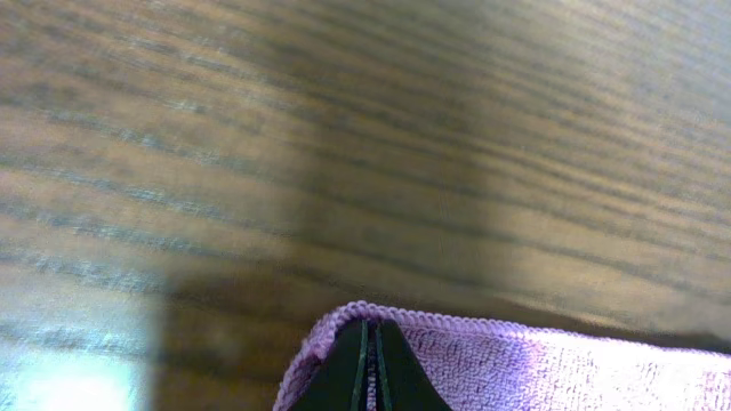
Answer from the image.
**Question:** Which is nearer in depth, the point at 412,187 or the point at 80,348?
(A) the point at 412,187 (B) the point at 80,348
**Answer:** (B)

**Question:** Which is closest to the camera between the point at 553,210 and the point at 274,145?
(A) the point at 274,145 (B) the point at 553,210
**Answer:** (A)

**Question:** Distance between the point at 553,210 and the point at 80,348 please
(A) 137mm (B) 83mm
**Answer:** (A)

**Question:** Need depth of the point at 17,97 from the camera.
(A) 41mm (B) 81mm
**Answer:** (B)

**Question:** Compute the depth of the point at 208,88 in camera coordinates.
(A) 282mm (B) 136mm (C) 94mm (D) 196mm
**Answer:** (C)

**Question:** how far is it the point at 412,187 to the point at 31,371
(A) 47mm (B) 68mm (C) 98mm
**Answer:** (C)

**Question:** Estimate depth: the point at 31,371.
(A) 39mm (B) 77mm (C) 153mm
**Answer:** (B)

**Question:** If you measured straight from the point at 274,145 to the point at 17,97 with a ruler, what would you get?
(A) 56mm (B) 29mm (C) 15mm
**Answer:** (A)

